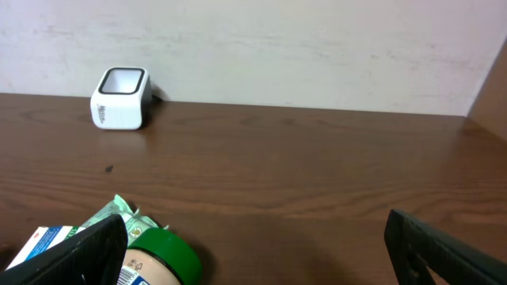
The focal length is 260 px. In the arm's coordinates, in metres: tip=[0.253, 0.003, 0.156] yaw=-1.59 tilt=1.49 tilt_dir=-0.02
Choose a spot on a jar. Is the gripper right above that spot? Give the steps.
Jar: at (161, 260)
Going straight down, the gripper lands: below the image
Error right in the image ≈ -0.065 m
Error up in the image ≈ 0.060 m
Image right, in the arm's axes = (cos(yaw), sin(yaw)) = (cos(-1.59), sin(-1.59)) = (-0.019, -1.000)
Image up, in the arm's axes = (-sin(yaw), cos(yaw)) = (1.000, -0.019)
Move = error right * image right + error up * image up = -0.065 * (-0.019, -1.000) + 0.060 * (1.000, -0.019) = (0.061, 0.064) m
New position = tip + move = (0.253, 0.003) + (0.061, 0.064) = (0.314, 0.067) m
Distance to move = sqrt(0.061^2 + 0.064^2) = 0.088 m
Lined up (within 0.02 m)? 0.088 >= 0.02, so no
